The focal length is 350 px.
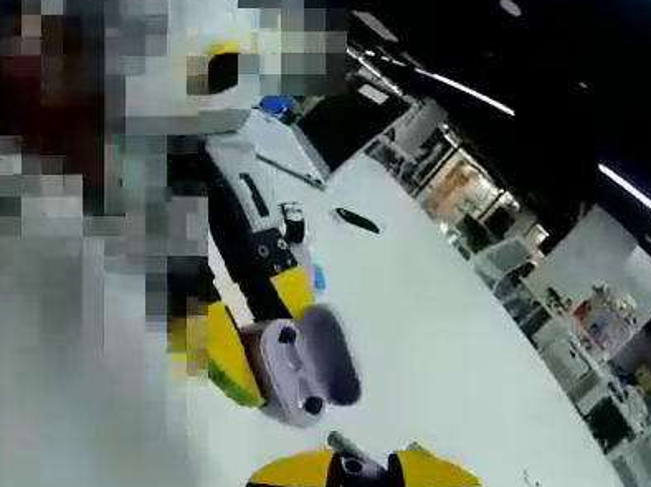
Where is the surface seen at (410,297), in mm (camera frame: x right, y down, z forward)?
(140, 90, 560)

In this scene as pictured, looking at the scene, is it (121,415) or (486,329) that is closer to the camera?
(121,415)

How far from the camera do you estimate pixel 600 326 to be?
2.796 m

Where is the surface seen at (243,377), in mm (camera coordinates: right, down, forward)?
(-35, 53, 132)

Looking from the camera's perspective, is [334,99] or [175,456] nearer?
[175,456]

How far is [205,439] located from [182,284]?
4.19 inches

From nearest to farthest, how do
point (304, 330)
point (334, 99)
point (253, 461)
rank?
point (304, 330)
point (253, 461)
point (334, 99)

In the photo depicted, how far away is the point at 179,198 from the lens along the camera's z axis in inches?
5.87

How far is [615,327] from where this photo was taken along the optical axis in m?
2.674

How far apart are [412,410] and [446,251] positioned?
868 mm

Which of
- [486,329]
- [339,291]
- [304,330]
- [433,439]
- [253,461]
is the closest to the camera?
[304,330]

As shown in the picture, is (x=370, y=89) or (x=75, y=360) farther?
(x=370, y=89)

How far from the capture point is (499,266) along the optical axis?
2.389 meters

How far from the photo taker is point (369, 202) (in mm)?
917

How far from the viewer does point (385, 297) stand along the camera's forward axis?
0.496 meters

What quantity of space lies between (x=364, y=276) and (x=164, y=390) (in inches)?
14.39

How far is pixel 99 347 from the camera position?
0.176m

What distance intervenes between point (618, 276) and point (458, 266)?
338.7cm

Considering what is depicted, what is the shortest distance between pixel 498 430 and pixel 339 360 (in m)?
0.387

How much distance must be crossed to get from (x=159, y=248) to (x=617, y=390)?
3486mm

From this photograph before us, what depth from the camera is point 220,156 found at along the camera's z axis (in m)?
0.163

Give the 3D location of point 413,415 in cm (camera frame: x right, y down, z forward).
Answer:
(8.7, 17.3, 31.3)

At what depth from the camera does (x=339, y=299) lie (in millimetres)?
408
